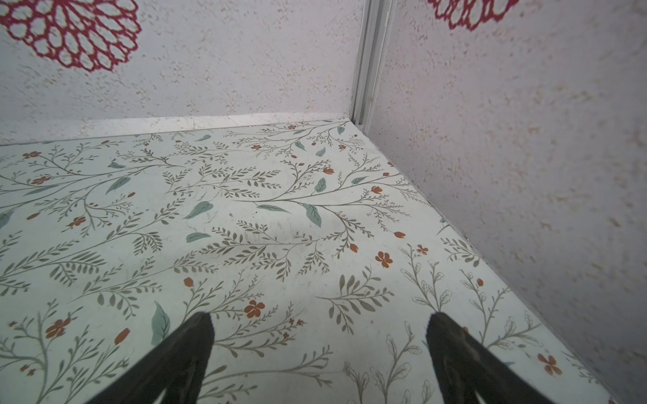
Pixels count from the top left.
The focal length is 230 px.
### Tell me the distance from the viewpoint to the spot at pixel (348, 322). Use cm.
18.0 centimetres

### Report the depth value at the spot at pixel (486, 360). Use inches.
2.6 inches

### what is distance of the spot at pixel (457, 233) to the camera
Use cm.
25.7 centimetres

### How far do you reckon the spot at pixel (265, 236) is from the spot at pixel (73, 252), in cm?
17.3 centimetres

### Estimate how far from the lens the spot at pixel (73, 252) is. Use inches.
8.2 inches

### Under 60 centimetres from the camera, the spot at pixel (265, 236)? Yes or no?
Yes

